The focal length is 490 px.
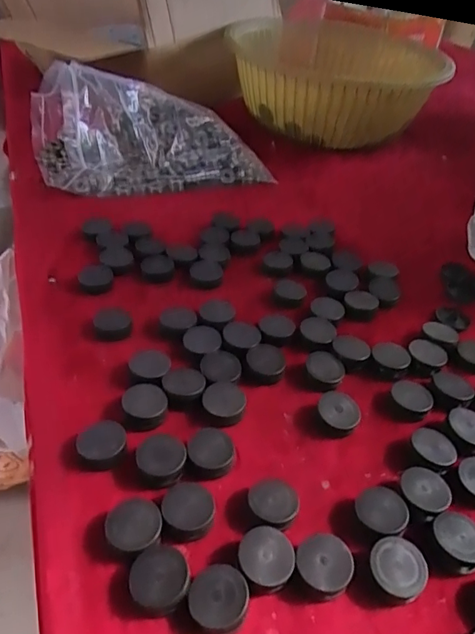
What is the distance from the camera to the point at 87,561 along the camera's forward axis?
29.4cm

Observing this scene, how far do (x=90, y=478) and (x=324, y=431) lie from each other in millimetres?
171

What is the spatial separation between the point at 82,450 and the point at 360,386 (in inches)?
8.84

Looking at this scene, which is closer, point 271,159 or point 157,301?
point 157,301

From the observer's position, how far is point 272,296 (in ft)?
1.591

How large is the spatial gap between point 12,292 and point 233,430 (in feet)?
1.986

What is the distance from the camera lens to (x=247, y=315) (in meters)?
0.467

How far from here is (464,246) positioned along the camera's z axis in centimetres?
58.3

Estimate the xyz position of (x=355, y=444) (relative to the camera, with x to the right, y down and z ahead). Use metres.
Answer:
(0.088, 0.096, 0.369)

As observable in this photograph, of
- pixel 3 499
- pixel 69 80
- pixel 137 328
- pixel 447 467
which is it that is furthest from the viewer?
pixel 3 499

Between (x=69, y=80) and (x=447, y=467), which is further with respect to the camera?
(x=69, y=80)

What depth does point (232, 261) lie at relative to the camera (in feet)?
1.712

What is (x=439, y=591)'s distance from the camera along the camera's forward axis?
29.6 centimetres

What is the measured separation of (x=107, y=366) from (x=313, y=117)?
0.513 m

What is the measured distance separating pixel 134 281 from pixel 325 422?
0.755ft

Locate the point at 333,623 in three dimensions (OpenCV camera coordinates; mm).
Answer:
(54, 174, 279)

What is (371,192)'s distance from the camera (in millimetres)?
724

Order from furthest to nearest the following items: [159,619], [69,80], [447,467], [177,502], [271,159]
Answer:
[271,159] → [69,80] → [447,467] → [177,502] → [159,619]

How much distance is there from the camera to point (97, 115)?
596mm

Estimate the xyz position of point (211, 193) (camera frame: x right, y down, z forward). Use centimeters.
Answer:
(-3.3, -15.9, 63.6)

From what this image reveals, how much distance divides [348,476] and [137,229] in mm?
330

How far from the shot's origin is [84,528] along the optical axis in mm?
306

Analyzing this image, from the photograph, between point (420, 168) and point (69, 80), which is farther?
point (420, 168)
